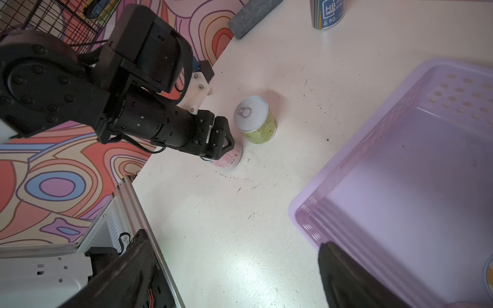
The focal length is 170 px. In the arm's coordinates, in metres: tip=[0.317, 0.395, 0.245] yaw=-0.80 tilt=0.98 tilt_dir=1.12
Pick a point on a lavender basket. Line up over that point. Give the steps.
Lavender basket: pixel (399, 164)
Going straight down, the gripper lands at: (302, 243)
Error right in the image ≈ 0.154 m
Error up in the image ≈ 0.101 m
Image right, in the arm's axes = (cos(yaw), sin(yaw)) = (cos(-0.80), sin(-0.80)) = (0.697, -0.717)
Image up, in the arm's axes = (-sin(yaw), cos(yaw)) = (0.717, 0.697)
Move = error right × image right + error up × image up = 0.154 × (0.697, -0.717) + 0.101 × (0.717, 0.697) = (0.180, -0.040) m
Goal = tip + move = (0.317, 0.395) + (0.180, -0.040) = (0.497, 0.355) m
Distance to move = √(0.180² + (-0.040)²) = 0.184 m
Lined up before the move (within 0.02 m)? 0.184 ≥ 0.02, so no
